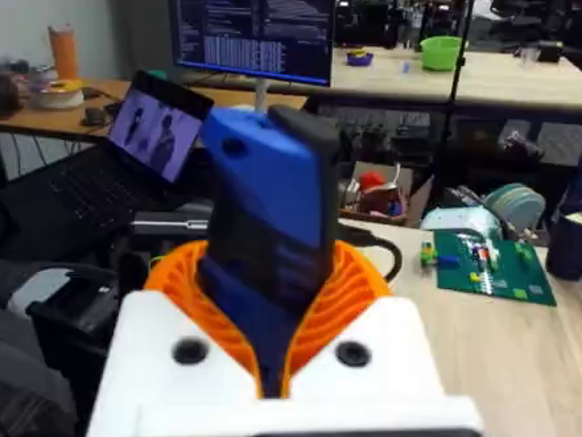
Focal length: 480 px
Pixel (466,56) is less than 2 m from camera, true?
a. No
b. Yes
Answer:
a. No
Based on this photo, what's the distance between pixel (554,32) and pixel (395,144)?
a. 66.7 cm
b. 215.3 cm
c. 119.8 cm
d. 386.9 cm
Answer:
d. 386.9 cm
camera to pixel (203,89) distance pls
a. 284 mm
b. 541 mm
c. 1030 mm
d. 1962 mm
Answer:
d. 1962 mm
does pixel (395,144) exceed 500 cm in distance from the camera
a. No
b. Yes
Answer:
a. No
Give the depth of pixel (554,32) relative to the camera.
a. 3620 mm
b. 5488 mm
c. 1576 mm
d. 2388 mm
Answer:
b. 5488 mm
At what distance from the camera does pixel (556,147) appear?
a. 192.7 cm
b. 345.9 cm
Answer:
b. 345.9 cm
